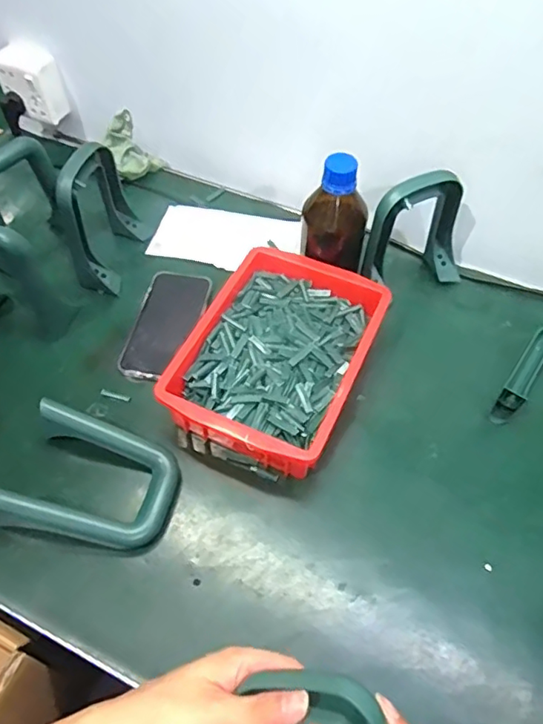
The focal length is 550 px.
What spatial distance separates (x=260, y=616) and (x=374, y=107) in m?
0.584

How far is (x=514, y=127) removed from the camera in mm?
612

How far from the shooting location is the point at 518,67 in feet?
1.877

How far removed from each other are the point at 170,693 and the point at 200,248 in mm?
569

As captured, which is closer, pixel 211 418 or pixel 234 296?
pixel 211 418

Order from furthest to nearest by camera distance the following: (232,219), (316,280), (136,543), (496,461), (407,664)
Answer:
1. (232,219)
2. (316,280)
3. (496,461)
4. (136,543)
5. (407,664)

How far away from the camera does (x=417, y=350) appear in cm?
69.1

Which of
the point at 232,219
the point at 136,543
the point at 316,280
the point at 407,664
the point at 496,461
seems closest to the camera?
the point at 407,664

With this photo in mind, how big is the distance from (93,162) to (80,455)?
34.8 cm

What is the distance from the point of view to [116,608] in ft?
1.709

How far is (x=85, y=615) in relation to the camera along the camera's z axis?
1.705ft

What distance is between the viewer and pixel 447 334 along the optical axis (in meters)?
0.700

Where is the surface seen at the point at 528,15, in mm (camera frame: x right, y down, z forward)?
(249, -336, 535)

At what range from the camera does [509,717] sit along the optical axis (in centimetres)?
46.0

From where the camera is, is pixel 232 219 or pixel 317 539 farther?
pixel 232 219

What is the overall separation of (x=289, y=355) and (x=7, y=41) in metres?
0.672

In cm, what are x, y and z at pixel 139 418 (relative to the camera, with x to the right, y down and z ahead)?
(-15.2, 6.4, 63.2)

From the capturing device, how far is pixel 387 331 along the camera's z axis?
710 mm

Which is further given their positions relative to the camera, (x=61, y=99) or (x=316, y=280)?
(x=61, y=99)

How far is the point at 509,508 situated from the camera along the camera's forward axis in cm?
56.5

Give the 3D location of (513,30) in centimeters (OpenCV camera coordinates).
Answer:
(24.2, -33.1, 55.1)

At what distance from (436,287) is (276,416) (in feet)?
1.032

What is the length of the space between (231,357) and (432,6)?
418 millimetres
